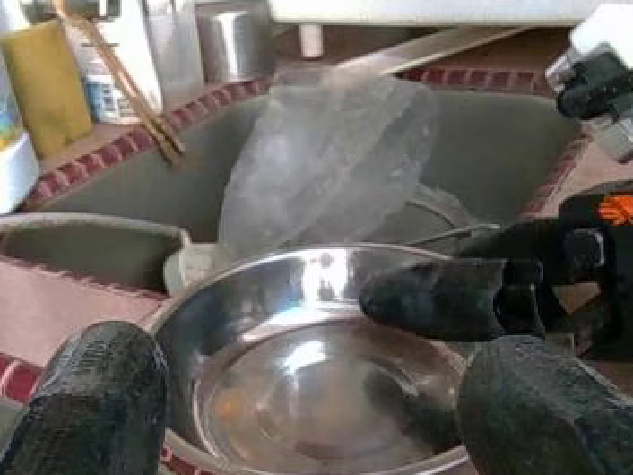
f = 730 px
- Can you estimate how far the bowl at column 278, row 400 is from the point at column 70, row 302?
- 14.3 centimeters
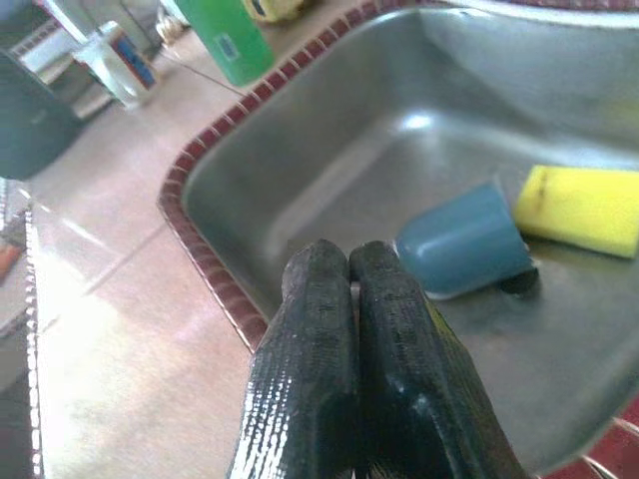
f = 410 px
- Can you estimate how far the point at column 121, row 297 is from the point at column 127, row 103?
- 38.3 centimeters
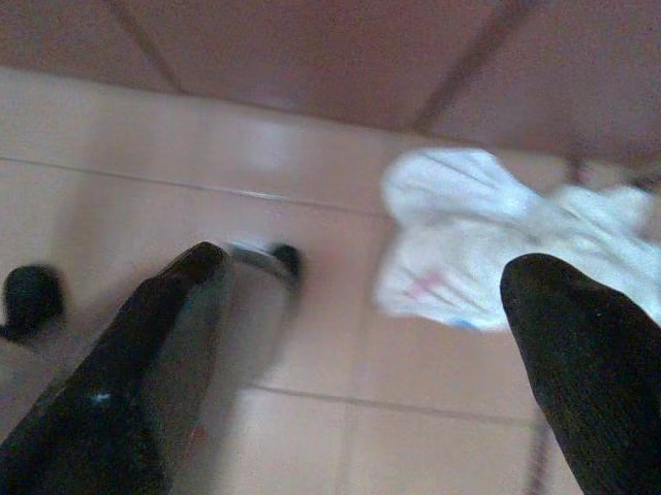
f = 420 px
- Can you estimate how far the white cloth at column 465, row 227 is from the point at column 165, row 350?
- 59.7 centimeters
